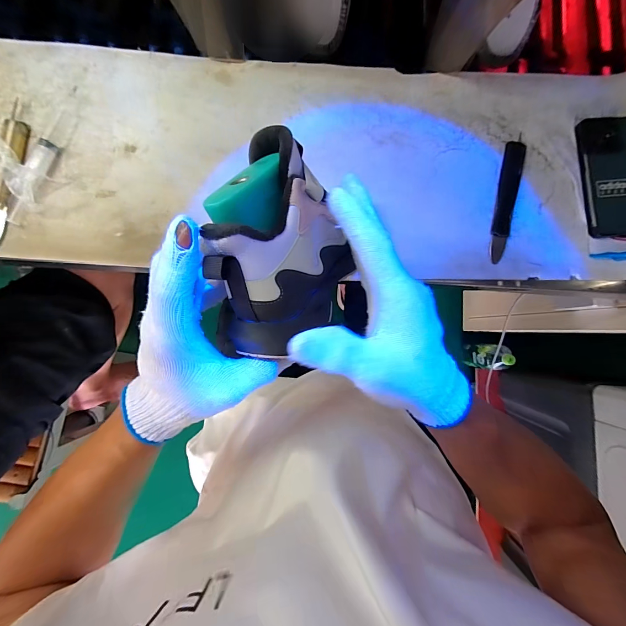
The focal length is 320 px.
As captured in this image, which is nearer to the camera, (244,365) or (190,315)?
(190,315)

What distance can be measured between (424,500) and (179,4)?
621mm

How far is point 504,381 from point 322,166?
3.058ft

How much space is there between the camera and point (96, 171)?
42.9 centimetres

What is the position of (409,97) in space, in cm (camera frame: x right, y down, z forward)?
(13.7, -30.4, 43.7)

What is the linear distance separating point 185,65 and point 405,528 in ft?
2.00

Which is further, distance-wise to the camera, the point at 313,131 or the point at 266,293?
the point at 313,131

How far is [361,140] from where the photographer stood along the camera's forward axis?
434mm

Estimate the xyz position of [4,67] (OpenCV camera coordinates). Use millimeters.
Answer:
(-417, -333, 430)

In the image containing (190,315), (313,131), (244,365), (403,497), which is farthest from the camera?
(313,131)

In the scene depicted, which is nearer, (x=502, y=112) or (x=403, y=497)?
(x=403, y=497)

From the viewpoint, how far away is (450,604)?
0.21 metres

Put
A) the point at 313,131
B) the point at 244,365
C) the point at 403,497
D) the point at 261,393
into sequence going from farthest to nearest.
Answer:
the point at 261,393 > the point at 313,131 > the point at 403,497 > the point at 244,365

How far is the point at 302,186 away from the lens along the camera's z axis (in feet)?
0.82

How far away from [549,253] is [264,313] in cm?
41.7

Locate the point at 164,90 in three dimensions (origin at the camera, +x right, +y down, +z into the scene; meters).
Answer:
(-0.203, -0.305, 0.430)

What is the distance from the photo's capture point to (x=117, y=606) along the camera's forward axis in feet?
0.92

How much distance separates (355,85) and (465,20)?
0.14m

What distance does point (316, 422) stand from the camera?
39.7cm

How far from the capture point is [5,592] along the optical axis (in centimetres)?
28.4

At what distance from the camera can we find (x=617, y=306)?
1.756ft

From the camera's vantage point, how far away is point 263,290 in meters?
0.24

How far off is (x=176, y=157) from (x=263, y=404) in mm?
369
